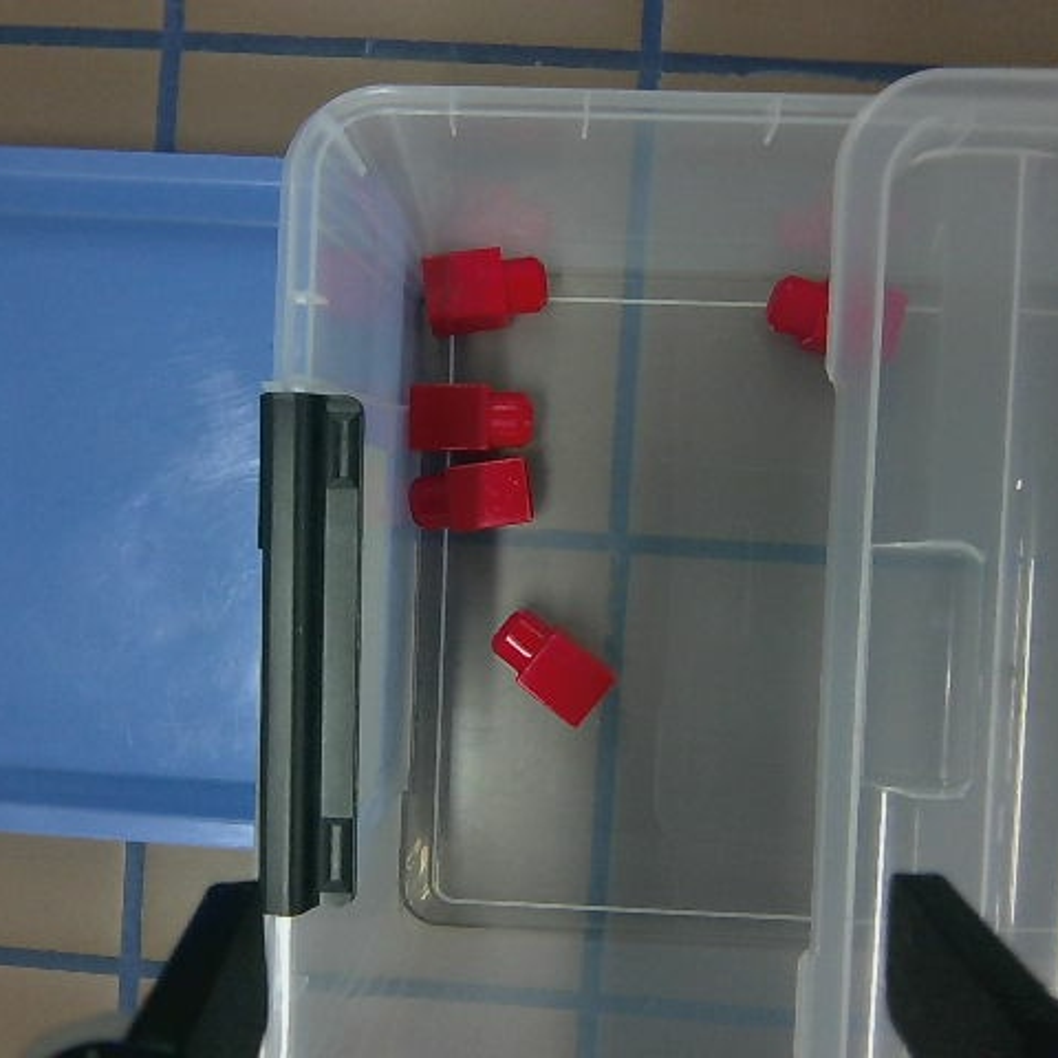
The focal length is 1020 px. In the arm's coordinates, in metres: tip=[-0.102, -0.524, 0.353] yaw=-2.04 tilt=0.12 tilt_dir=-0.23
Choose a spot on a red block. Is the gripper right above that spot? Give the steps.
Red block: at (560, 673)
Where the gripper would land: (543, 655)
Gap right in the picture ≈ 0.008 m
Gap up in the picture ≈ -0.008 m
Picture right, in the arm's axes = (cos(yaw), sin(yaw)) = (cos(-2.04), sin(-2.04)) = (-0.452, -0.892)
Picture up, in the arm's axes = (-sin(yaw), cos(yaw)) = (0.892, -0.452)
Move = gap right × picture right + gap up × picture up = 0.008 × (-0.452, -0.892) + (-0.008) × (0.892, -0.452) = (-0.011, -0.004) m
Goal = tip + move = (-0.102, -0.524) + (-0.011, -0.004) = (-0.113, -0.528) m
Distance to move = √((-0.011)² + (-0.004)²) = 0.012 m
Lined up (within 0.02 m)? 0.012 < 0.02, so yes
